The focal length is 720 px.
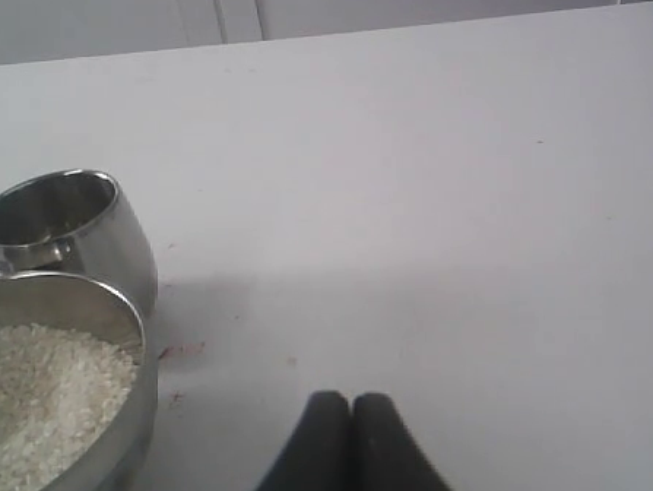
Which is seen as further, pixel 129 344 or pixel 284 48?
pixel 284 48

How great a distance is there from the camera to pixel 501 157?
1.661ft

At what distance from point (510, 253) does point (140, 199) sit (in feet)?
0.84

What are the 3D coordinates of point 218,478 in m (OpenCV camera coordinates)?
(-0.046, 0.099, 0.308)

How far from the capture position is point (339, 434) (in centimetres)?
10.0

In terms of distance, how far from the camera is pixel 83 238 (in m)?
0.34

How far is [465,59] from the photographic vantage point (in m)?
0.66

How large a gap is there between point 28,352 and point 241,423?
3.90 inches

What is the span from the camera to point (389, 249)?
16.90 inches

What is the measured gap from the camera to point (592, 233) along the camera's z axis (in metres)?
0.42

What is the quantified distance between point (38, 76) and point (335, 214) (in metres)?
0.41

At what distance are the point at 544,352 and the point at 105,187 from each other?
23.6cm

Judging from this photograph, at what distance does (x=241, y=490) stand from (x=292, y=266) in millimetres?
346

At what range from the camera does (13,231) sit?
372 mm

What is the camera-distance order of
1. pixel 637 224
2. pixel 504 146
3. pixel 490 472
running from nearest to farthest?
pixel 490 472 < pixel 637 224 < pixel 504 146

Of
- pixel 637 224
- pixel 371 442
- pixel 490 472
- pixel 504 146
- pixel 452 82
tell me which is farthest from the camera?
pixel 452 82

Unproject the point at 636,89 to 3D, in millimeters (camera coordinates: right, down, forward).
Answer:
(245, -123, 570)

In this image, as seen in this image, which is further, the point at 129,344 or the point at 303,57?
the point at 303,57

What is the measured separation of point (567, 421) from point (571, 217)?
0.16m

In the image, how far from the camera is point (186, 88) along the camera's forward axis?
26.14 inches

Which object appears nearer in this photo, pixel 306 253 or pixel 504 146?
pixel 306 253

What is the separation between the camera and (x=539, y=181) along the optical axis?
47.5 centimetres

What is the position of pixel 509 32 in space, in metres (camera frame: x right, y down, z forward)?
(0.176, -0.204, 0.694)
